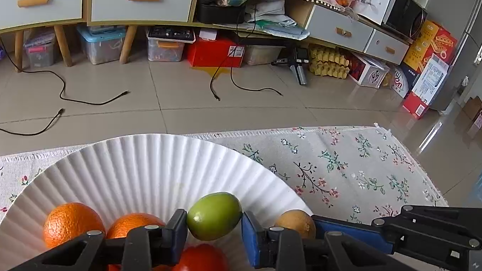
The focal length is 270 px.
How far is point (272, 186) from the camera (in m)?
0.183
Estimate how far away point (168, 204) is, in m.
0.181
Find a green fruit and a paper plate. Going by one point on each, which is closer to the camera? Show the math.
Green fruit: pixel (214, 220), depth ≈ 14.1 cm
Paper plate: pixel (151, 168), depth ≈ 18.5 cm
Compare the depths: 14.1 < 18.5
Answer: green fruit
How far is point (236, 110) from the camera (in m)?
0.916
